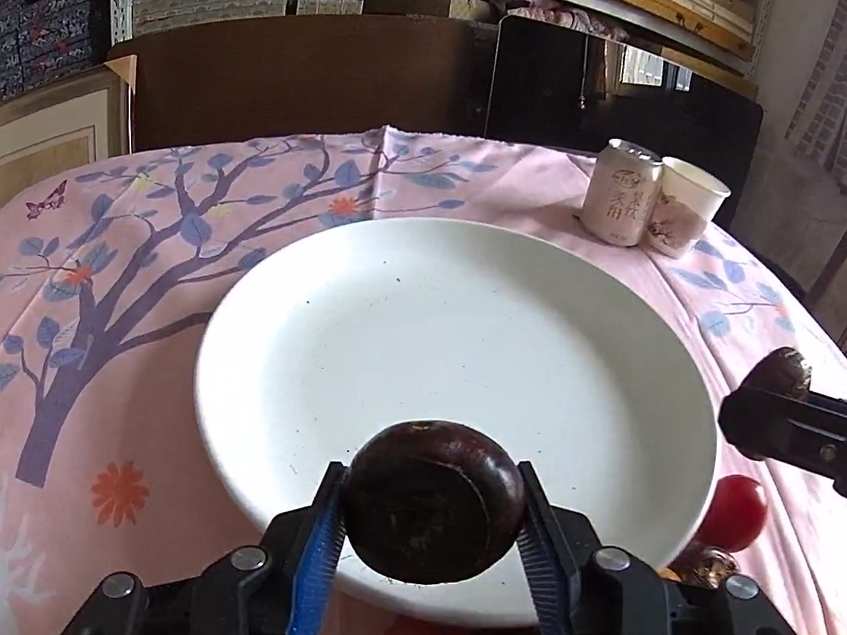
Side to side, the width of the dark brown fruit at (432, 497) is about 4.3 cm.
Of the dark brown fruit at (432, 497) and the white plate, the one sitting further away is the white plate.
